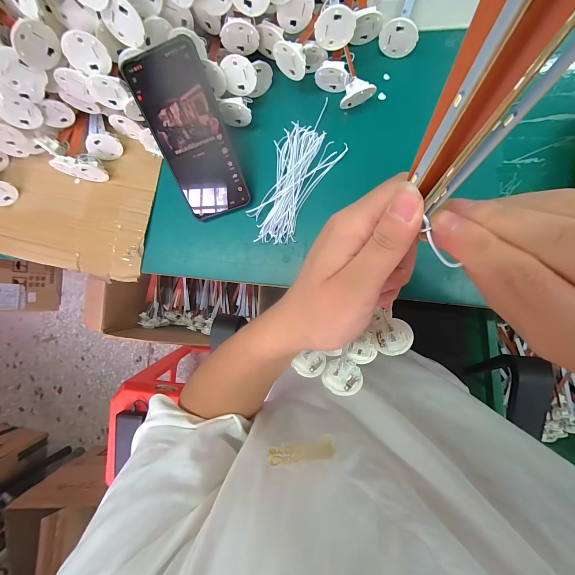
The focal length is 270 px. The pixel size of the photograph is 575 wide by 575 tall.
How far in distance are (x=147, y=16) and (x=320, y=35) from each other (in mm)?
171

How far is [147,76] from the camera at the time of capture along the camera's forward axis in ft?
0.873

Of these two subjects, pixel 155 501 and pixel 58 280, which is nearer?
pixel 155 501

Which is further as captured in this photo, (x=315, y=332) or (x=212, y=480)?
(x=212, y=480)

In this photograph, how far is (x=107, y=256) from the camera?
0.361 m

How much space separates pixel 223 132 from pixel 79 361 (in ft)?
4.377

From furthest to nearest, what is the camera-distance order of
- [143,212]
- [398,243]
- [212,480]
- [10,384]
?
[10,384], [143,212], [212,480], [398,243]

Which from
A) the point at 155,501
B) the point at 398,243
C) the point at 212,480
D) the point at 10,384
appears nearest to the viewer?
the point at 398,243

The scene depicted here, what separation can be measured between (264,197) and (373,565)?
321mm

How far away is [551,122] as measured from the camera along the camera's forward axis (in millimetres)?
279

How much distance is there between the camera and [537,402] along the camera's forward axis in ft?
1.398

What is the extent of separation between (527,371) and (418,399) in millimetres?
265

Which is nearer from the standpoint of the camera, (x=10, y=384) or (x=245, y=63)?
(x=245, y=63)

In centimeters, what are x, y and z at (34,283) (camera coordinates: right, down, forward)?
(-104.2, -1.7, 110.7)

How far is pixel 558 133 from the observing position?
0.280 metres

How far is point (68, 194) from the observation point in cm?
37.5

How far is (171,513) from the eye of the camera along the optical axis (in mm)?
176

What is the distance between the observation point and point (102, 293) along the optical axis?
843mm

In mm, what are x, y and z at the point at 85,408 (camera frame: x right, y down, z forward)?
(-872, 524, 1159)

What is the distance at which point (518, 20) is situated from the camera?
0.077 metres

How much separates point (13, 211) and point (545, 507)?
64.6 centimetres

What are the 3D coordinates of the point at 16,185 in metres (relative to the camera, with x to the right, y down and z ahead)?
(-0.394, -0.149, 0.392)

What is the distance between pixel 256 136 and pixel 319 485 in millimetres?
351
